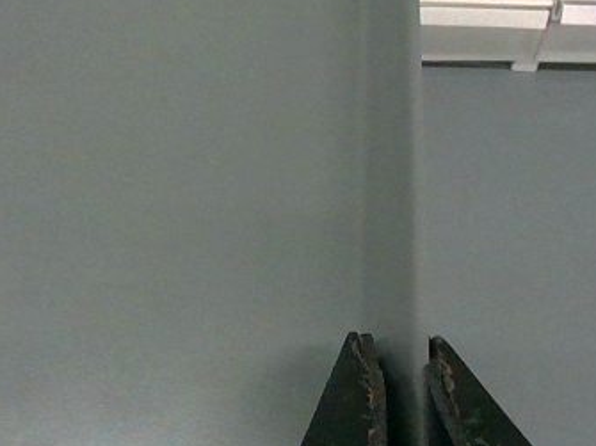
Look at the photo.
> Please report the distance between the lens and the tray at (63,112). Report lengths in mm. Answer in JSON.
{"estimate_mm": 129}
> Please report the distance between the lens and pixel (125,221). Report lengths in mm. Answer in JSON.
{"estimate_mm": 120}
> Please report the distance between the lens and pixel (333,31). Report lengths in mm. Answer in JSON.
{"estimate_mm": 138}
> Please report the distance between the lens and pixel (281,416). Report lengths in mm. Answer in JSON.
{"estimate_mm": 105}
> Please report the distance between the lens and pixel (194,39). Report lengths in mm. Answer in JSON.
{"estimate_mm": 135}
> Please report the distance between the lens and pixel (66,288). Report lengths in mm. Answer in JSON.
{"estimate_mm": 114}
